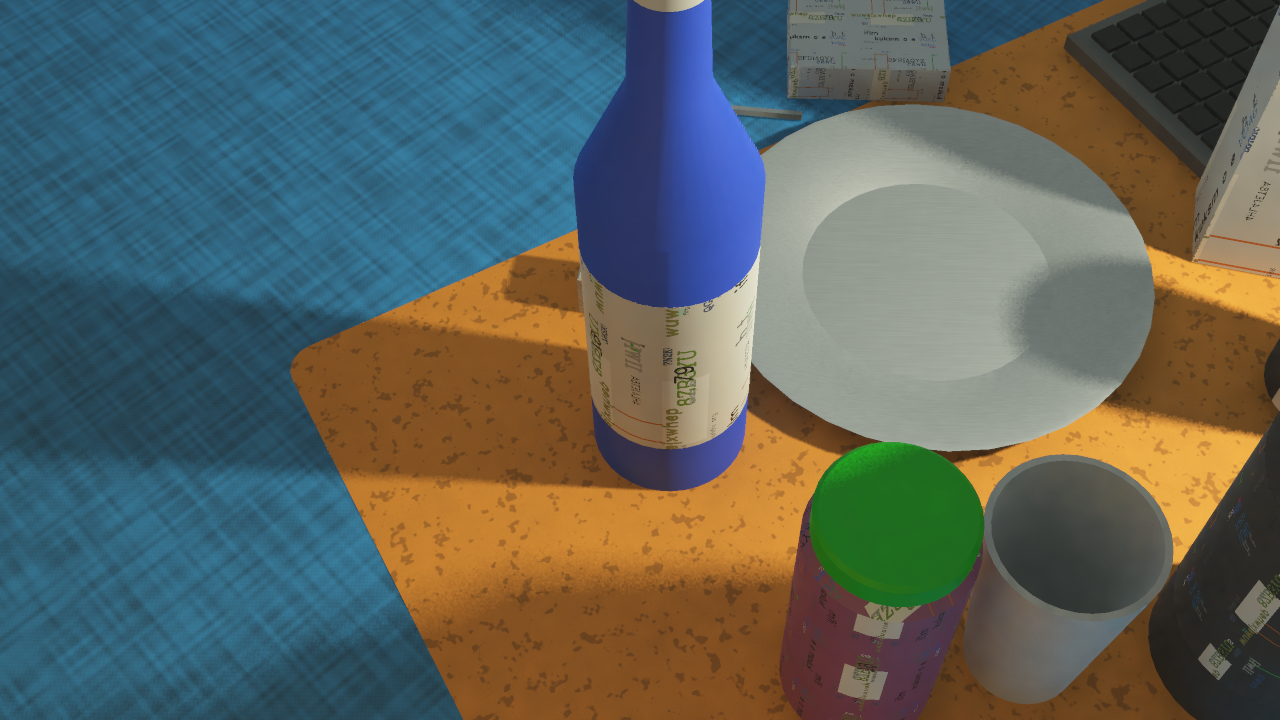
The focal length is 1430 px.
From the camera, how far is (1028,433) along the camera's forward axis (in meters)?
0.69

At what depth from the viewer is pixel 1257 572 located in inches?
21.17

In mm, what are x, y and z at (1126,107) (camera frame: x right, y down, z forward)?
(283, -147, 832)

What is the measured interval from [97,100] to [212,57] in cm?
7.2

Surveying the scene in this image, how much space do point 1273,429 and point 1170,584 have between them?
131mm

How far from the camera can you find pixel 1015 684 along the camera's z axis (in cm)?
61.3

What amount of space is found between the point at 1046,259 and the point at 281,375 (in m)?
0.41

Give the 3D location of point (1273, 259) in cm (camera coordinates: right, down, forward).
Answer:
(33.3, -5.3, 75.2)

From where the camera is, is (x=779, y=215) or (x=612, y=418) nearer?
(x=612, y=418)

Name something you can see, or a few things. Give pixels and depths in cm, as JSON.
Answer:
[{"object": "jar", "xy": [879, 583], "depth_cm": 50.1}, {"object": "plate", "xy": [944, 279], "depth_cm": 76.2}]

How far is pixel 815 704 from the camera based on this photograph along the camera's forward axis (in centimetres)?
60.1

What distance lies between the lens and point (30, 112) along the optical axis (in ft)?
2.79

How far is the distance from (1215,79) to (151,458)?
62.3 centimetres

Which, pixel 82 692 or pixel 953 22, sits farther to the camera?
pixel 953 22

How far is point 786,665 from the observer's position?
0.61 meters

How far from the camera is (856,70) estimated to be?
0.82 m

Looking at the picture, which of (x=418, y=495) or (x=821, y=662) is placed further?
(x=418, y=495)

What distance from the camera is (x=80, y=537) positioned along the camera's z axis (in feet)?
2.26
